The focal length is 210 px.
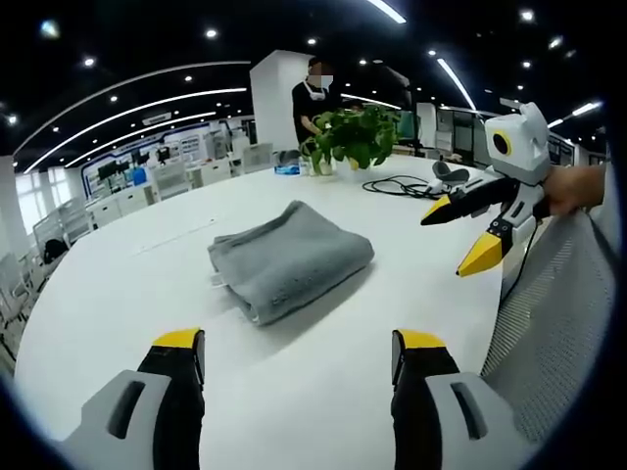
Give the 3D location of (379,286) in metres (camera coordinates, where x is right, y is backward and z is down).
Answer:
(0.092, -0.249, 0.061)

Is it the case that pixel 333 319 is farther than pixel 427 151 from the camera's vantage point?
No

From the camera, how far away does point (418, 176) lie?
0.804 metres

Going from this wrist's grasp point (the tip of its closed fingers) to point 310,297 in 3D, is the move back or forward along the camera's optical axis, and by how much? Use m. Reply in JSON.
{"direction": "forward", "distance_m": 0.094}

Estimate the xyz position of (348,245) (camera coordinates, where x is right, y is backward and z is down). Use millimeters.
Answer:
(52, -265, 9)

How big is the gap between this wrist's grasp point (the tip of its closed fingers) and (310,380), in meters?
0.076

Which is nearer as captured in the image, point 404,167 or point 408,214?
point 408,214

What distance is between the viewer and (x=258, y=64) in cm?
297.5

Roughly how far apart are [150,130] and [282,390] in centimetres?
727.5

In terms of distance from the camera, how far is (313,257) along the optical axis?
236 millimetres

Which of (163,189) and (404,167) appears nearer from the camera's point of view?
(404,167)

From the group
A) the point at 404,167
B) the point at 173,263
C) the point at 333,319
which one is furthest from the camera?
the point at 404,167

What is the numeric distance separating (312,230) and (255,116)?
420.8cm

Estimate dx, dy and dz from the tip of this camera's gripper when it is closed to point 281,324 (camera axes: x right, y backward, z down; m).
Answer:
(-0.025, -0.085, 0.042)

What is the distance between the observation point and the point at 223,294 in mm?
256

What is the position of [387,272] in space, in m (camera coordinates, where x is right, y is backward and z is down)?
(0.111, -0.271, 0.048)

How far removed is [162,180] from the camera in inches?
84.50

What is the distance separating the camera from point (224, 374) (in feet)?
0.501

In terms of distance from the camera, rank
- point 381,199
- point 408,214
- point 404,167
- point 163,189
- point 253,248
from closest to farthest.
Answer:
point 253,248
point 408,214
point 381,199
point 404,167
point 163,189

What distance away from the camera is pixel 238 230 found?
17.14 inches

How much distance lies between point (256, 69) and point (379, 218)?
173.80 inches

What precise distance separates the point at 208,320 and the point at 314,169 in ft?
2.091

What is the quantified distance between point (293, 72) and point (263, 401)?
398.1 cm

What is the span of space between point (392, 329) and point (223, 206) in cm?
57.9

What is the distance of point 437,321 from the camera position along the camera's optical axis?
0.602 ft

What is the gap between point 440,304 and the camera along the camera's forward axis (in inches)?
8.03

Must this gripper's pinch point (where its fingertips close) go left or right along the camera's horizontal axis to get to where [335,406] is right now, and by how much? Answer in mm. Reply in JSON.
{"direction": "right", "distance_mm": 25}
